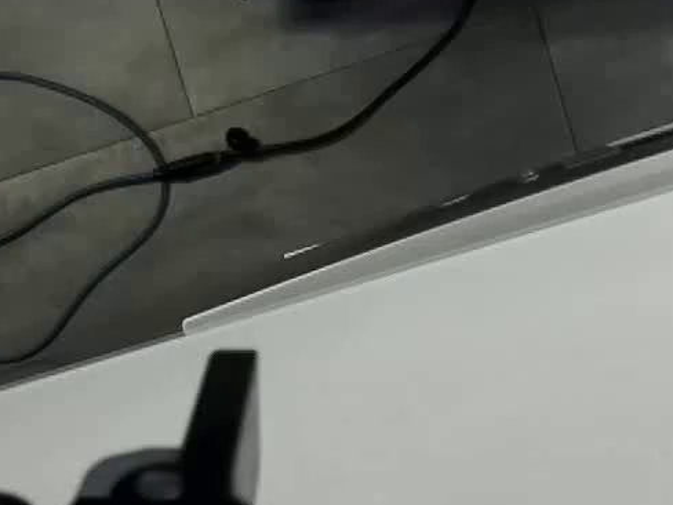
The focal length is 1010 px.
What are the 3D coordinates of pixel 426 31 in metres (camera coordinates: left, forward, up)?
(-0.123, 1.386, 0.300)

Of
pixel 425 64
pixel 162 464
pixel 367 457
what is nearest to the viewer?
pixel 162 464

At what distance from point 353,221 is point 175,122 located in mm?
290

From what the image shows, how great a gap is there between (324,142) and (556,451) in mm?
1001

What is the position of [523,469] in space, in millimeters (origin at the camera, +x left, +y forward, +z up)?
(-84, 452, -98)

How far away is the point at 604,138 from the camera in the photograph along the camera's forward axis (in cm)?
136.3

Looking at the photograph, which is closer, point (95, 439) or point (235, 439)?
point (235, 439)

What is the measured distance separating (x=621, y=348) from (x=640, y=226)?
0.055 m

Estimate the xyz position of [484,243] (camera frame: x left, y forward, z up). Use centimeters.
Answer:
(-6.8, 46.7, 0.4)

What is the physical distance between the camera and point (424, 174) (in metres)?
1.397

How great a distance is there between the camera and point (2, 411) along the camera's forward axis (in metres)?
0.485

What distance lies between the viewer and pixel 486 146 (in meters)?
1.385

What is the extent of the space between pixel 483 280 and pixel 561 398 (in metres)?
0.063

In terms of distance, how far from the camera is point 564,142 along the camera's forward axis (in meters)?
1.371

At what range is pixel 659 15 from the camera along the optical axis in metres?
1.351

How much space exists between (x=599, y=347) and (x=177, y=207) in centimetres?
106.1

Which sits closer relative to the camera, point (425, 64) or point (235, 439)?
point (235, 439)

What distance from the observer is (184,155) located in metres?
1.441

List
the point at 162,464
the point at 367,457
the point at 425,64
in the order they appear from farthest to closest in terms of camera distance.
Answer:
1. the point at 425,64
2. the point at 367,457
3. the point at 162,464

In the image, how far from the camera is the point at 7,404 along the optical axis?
1.591ft

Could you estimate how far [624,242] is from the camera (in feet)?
1.482

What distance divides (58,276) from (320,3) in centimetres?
54.1
